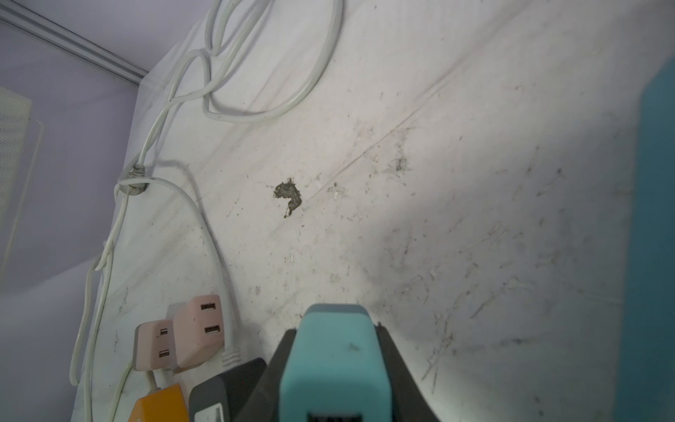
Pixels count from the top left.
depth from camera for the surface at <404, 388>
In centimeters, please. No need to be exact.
6cm.
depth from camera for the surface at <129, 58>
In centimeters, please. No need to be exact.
53cm.
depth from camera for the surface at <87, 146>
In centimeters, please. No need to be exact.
50cm.
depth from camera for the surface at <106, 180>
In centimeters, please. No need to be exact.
53cm.
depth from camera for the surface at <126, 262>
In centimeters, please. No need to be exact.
39cm.
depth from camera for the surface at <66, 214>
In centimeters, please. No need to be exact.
48cm.
